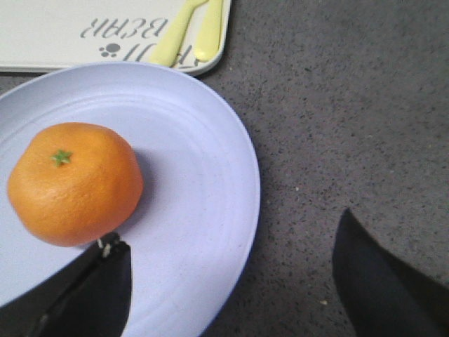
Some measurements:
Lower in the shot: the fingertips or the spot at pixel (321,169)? the fingertips
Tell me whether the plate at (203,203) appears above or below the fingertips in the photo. above
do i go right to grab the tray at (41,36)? no
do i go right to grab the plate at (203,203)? no
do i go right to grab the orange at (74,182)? no
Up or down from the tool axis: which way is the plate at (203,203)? down
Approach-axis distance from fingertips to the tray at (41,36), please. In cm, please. approximately 26.2 centimeters
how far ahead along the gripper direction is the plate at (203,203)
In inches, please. approximately 4.2 inches
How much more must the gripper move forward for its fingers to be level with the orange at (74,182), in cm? approximately 6.6 centimeters
